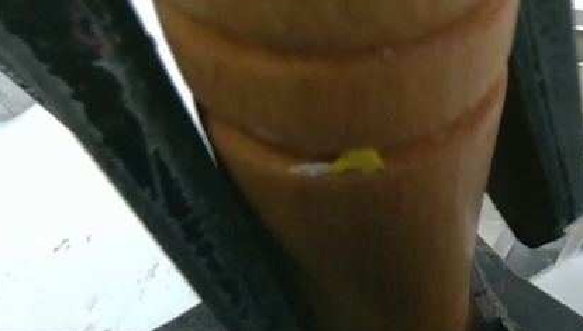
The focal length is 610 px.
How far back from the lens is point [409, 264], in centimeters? Approximately 6.0 centimeters.
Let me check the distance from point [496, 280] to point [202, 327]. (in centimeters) Approximately 4.7 centimeters.
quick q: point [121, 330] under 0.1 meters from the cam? No.
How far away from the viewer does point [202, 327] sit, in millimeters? Approximately 85 millimeters.
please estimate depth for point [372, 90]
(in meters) Approximately 0.044 meters.
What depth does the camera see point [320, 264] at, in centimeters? Approximately 6.1 centimeters.
